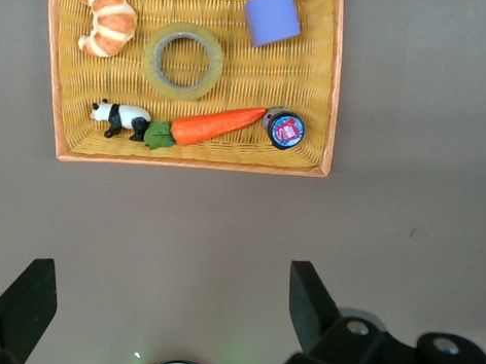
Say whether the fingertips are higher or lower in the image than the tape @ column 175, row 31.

lower

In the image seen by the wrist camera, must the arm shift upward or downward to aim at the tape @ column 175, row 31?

up

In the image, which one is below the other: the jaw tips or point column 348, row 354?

point column 348, row 354

